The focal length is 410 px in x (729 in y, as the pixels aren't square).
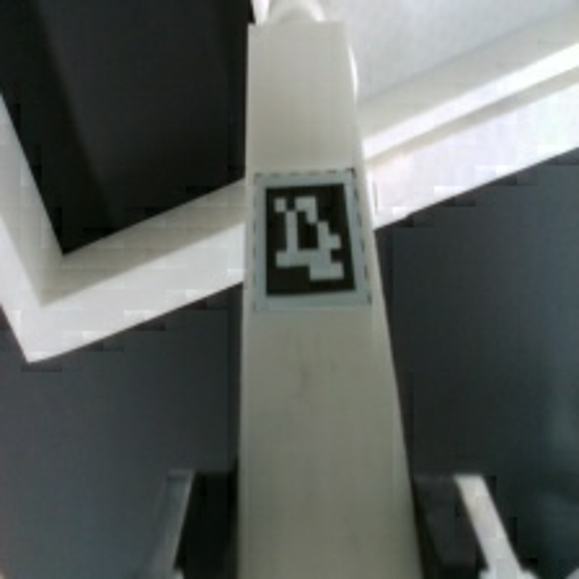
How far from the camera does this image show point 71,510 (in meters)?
0.331

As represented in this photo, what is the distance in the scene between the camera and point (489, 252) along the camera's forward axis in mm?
265

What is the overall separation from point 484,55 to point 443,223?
63mm

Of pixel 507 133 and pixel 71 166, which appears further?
pixel 71 166

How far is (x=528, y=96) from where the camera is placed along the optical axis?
0.203 metres

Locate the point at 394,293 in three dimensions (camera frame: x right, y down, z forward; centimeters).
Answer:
(6.7, 0.3, 27.3)

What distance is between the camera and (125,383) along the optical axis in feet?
0.950

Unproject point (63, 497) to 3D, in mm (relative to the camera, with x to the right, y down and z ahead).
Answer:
(-183, 95, 326)

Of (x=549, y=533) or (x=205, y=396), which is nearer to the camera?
(x=205, y=396)

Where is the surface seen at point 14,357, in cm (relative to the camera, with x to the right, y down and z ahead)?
(-19.0, 2.8, 27.8)

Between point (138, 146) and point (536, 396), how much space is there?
0.974 feet

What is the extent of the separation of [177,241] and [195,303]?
0.046 m

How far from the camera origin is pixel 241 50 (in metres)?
0.218

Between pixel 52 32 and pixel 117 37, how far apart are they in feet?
0.106

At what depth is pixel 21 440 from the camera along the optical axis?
0.995ft

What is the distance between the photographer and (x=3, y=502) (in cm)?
32.5

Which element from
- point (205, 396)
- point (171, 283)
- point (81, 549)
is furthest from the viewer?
point (81, 549)

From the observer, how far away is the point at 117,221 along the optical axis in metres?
0.248

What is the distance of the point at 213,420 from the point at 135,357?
0.199ft

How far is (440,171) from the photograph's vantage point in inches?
8.41

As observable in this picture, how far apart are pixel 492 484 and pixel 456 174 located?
0.196 m

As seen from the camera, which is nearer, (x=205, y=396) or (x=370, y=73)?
(x=370, y=73)

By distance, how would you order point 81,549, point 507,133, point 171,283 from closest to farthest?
point 507,133, point 171,283, point 81,549
